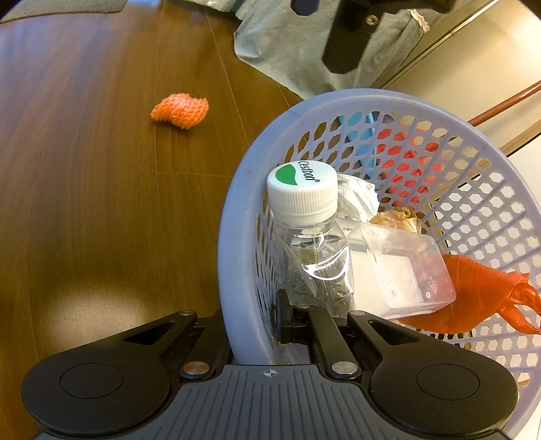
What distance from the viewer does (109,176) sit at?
232mm

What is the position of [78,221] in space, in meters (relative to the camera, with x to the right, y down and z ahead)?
(-0.190, -0.005, 0.193)

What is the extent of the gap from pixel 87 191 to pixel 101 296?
4.38 inches

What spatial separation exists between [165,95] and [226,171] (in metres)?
0.160

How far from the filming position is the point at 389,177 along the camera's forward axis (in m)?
0.202

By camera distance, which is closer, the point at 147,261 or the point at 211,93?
the point at 147,261

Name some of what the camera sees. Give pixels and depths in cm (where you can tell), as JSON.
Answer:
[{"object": "bottle", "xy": [307, 237]}, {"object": "foam net", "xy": [179, 110]}, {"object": "orange bag", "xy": [473, 294]}, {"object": "basket", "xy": [236, 244], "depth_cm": 7.9}, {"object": "clear box", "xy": [398, 267]}, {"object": "wood floor", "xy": [84, 189], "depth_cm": 20.7}]

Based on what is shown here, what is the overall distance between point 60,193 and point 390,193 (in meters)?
0.339

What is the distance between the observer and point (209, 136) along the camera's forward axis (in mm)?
335

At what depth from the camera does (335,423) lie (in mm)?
34

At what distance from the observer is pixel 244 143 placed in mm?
372

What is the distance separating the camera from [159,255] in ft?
0.784

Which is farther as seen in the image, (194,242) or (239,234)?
(194,242)

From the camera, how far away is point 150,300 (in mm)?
217

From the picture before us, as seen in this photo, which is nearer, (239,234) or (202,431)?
(202,431)

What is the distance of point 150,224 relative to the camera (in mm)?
242

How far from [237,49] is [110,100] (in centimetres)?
35.7

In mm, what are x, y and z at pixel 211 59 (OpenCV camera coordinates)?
(-117, -343, 412)
